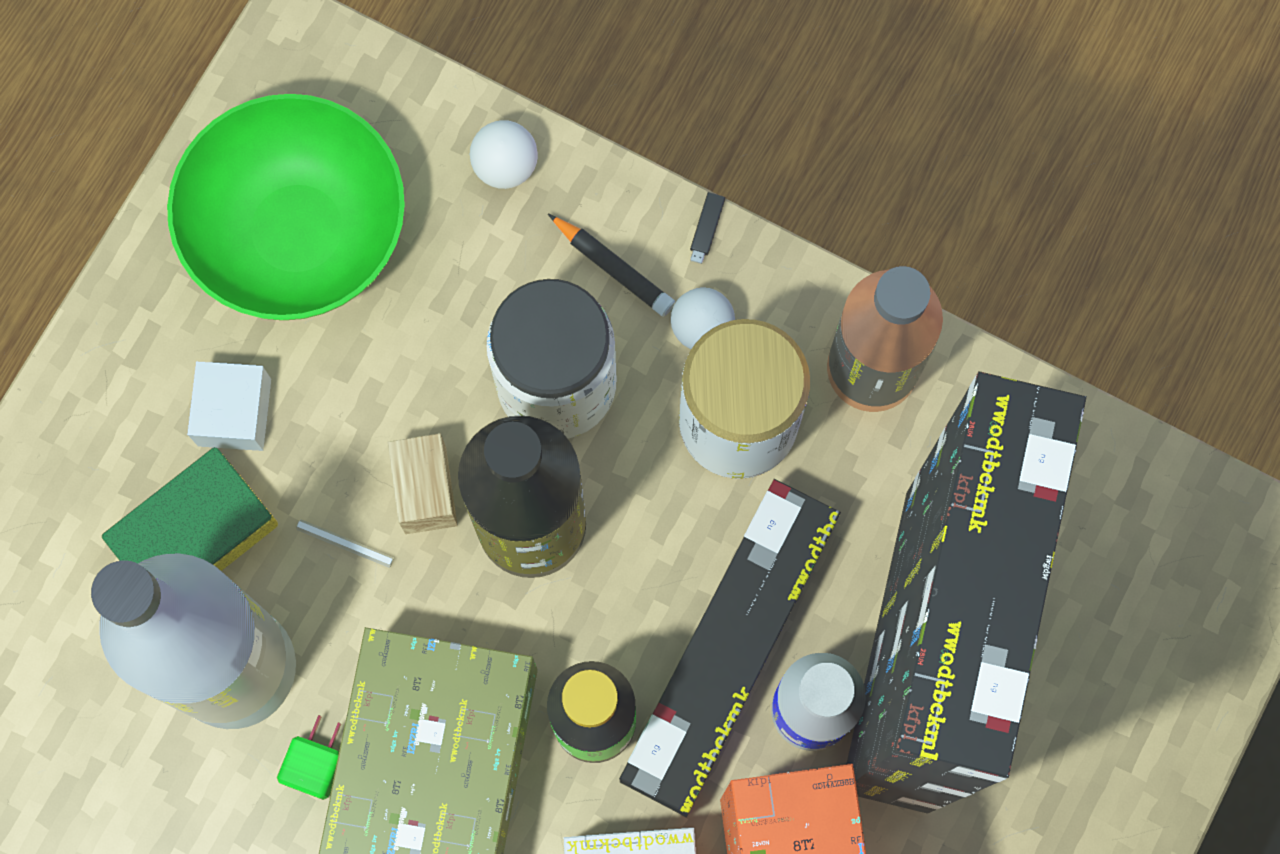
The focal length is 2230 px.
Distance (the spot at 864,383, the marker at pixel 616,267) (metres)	0.2
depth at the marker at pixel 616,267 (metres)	1.4
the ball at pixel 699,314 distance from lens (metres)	1.4
